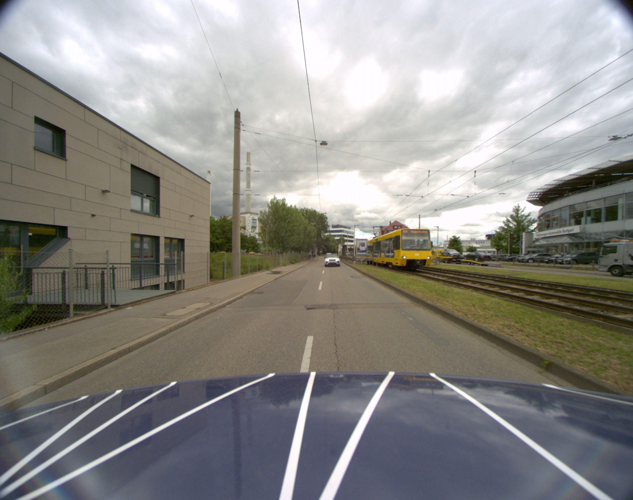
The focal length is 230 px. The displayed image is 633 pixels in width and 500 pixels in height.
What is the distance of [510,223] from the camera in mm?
59682

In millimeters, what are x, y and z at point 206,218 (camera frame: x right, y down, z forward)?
(-8841, -2478, 18562)

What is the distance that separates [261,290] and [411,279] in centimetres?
877

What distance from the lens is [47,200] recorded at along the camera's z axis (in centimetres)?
790

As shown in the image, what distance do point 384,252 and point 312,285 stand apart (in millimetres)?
13411

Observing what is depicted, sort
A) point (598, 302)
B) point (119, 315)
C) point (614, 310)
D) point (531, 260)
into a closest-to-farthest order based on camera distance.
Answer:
1. point (119, 315)
2. point (614, 310)
3. point (598, 302)
4. point (531, 260)

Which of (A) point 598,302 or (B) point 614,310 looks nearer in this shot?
(B) point 614,310

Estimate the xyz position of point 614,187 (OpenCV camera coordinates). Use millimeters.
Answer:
(36859, -7664, 29539)

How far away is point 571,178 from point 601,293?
3656 centimetres

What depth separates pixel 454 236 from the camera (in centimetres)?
5133

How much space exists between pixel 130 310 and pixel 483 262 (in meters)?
41.0

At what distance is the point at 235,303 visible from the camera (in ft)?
27.5

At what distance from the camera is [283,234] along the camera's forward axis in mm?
33047

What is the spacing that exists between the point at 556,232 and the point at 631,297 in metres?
39.4

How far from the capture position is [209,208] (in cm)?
1909

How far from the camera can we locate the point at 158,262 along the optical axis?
43.4 ft

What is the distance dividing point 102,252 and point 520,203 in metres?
78.2

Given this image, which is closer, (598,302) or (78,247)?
(598,302)

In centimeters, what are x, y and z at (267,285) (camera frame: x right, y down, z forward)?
(-278, 200, 1285)

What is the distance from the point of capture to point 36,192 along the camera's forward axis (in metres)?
7.59

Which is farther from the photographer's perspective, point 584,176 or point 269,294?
point 584,176

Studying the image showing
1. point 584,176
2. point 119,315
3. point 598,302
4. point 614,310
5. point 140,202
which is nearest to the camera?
point 119,315

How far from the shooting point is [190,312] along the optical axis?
6.74m
